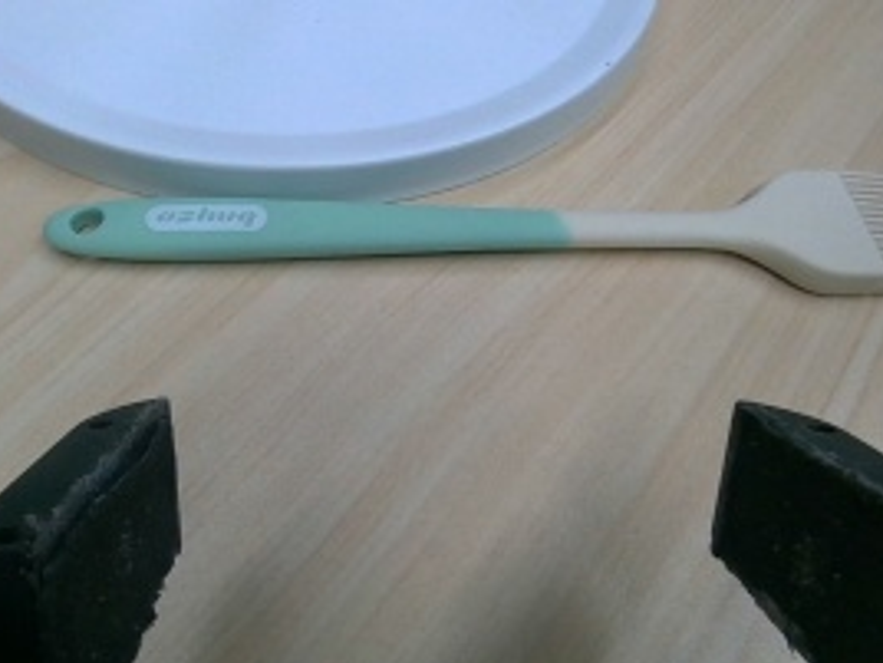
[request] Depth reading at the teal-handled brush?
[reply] approximately 15.5 centimeters
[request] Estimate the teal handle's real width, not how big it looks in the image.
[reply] approximately 1.1 centimeters
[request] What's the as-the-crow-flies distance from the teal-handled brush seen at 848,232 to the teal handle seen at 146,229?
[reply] approximately 15.0 centimeters
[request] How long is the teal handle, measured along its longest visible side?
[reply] approximately 10.8 centimeters
